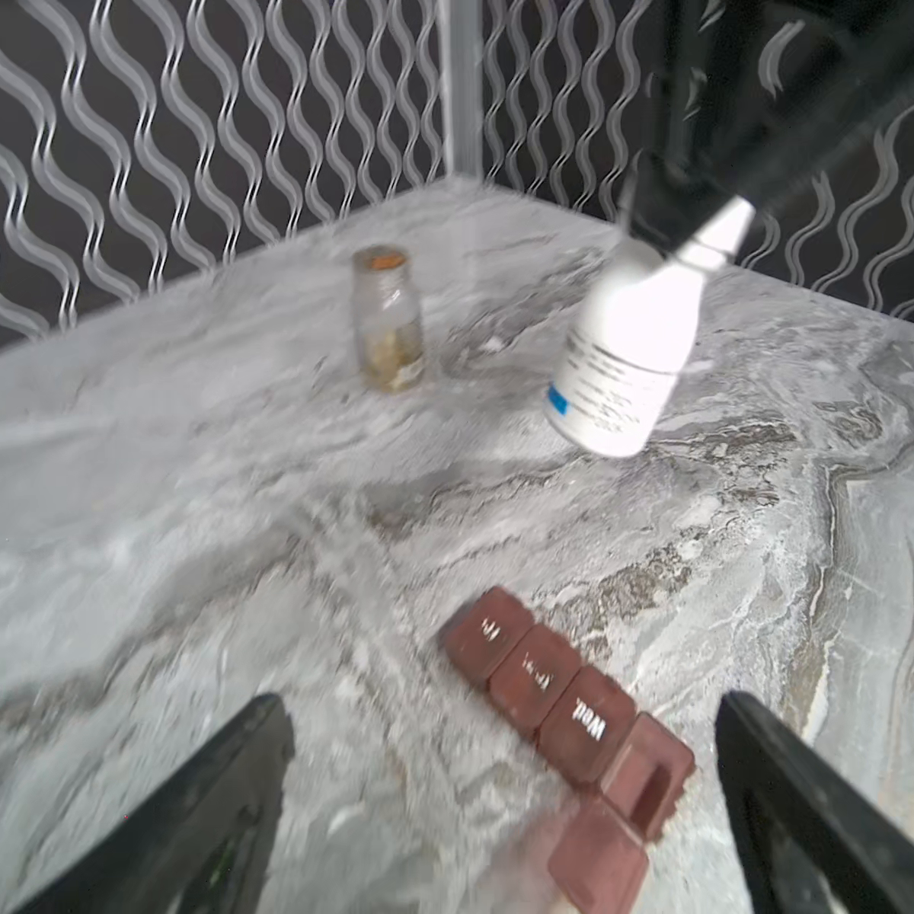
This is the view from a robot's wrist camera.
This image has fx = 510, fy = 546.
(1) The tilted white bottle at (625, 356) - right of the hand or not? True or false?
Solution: True
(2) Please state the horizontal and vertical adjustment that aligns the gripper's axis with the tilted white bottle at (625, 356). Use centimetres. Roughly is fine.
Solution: 3 cm to the right, 4 cm up.
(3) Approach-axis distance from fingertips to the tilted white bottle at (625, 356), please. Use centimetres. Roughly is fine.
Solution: Roughly 7 cm.
